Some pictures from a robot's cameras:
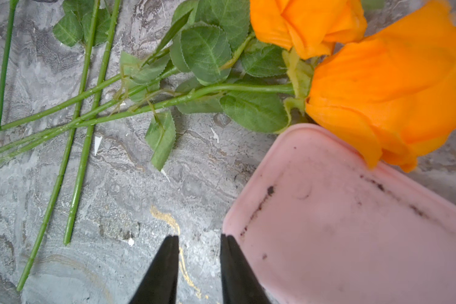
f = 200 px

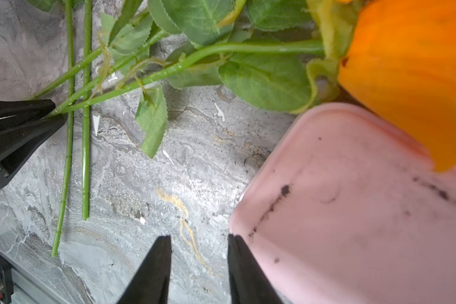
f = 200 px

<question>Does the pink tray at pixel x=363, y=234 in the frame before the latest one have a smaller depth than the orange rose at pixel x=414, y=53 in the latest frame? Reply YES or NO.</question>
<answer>NO</answer>
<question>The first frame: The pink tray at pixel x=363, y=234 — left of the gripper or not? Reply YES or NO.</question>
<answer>NO</answer>
